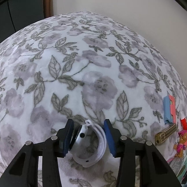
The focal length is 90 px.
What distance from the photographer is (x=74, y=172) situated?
88 mm

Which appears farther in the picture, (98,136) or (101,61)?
(101,61)

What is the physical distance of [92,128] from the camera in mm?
114

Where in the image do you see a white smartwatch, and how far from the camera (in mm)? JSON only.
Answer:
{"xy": [82, 138], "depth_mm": 92}

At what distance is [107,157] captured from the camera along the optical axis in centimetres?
10.7

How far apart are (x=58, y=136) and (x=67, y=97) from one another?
0.071m

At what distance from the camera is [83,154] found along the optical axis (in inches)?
4.11

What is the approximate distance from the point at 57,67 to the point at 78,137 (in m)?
0.131

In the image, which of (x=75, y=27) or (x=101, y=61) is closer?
(x=101, y=61)

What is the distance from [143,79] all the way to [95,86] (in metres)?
0.122

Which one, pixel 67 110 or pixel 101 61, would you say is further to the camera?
pixel 101 61

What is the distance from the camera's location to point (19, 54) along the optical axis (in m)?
0.162

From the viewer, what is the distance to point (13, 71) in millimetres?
138

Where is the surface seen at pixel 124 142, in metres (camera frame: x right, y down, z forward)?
(0.028, 0.042, 0.066)

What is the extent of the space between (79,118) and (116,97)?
0.234 ft

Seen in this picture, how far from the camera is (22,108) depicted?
11.3 cm

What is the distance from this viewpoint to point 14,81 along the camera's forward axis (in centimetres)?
12.9

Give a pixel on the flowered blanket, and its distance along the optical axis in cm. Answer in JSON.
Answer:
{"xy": [74, 72], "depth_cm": 15.8}

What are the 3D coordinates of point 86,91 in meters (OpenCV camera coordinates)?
(-0.012, -0.004, 0.146)
